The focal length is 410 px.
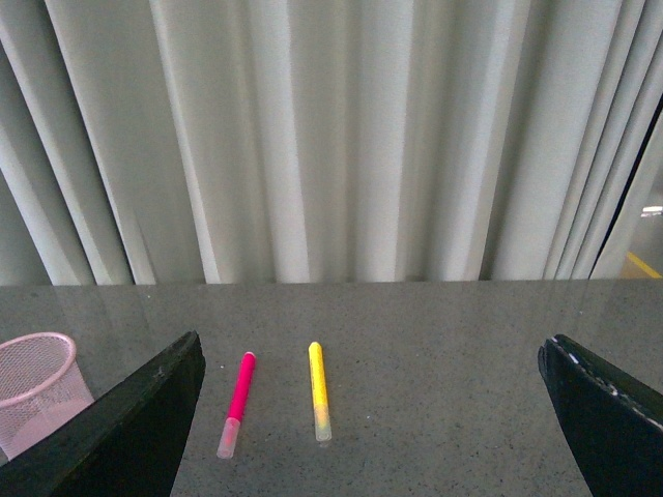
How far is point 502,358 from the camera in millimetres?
502

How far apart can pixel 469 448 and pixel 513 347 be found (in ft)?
0.564

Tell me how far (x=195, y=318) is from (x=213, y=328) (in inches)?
1.64

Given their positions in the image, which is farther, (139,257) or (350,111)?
(139,257)

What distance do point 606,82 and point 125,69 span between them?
0.595 meters

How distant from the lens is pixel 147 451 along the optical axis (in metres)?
0.077

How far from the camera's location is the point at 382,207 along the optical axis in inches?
23.72

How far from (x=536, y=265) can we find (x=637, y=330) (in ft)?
0.518

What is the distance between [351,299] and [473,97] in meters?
0.325

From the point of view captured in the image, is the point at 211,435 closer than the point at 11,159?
Yes

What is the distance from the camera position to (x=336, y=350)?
1.704 ft

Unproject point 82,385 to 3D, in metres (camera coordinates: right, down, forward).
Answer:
(-0.244, 0.129, 0.399)

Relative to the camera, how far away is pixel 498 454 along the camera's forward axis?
15.27 inches

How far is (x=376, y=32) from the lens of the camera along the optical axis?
0.500 metres

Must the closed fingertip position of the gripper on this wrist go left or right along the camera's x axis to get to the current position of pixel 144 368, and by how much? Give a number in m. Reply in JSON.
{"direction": "left", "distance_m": 0.046}

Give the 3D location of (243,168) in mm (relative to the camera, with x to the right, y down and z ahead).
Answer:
(-133, -129, 622)

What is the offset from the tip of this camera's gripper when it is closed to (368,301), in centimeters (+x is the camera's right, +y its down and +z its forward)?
(4.6, 5.0, 51.5)

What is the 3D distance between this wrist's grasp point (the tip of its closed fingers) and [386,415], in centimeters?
36.4

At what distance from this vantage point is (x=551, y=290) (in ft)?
2.052

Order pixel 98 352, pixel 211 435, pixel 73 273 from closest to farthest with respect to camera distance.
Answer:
pixel 211 435 → pixel 98 352 → pixel 73 273

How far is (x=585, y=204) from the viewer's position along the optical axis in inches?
22.97

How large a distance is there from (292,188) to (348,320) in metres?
0.201

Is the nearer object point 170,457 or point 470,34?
point 170,457

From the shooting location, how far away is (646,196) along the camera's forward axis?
574mm

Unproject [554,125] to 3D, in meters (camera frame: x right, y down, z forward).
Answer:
(0.286, -0.164, 0.526)

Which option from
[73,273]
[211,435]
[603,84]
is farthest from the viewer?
[73,273]

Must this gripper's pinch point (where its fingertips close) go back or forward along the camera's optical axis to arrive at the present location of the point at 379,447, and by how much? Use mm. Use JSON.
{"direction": "forward", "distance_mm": 297}
